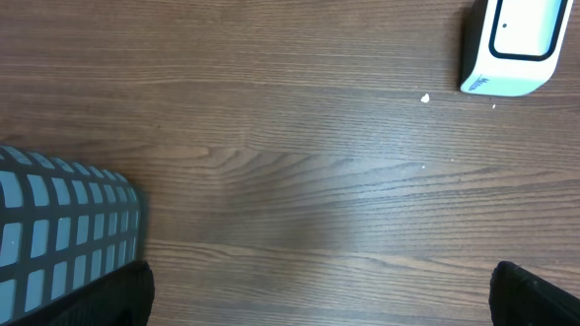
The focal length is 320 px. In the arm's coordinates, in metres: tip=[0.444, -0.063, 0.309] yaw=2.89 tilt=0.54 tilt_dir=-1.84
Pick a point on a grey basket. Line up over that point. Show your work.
Grey basket: at (73, 216)
Spot straight below the gripper: (313, 215)
Offset right in the image ~ -0.195 m
Offset up in the image ~ 0.006 m
Image right, in the arm's axes = (cos(yaw), sin(yaw)) = (cos(2.89), sin(2.89)) = (-0.969, 0.249)
Image up, in the arm's axes = (-sin(yaw), cos(yaw)) = (-0.249, -0.969)
Move = offset right * image right + offset up * image up = -0.195 * (-0.969, 0.249) + 0.006 * (-0.249, -0.969) = (0.187, -0.054) m
Goal = tip + move = (0.444, -0.063) + (0.187, -0.054) = (0.631, -0.117) m
Length of the move = sqrt(0.187**2 + (-0.054)**2) = 0.195 m
Lined up before the move (within 0.02 m)? 0.195 >= 0.02, so no
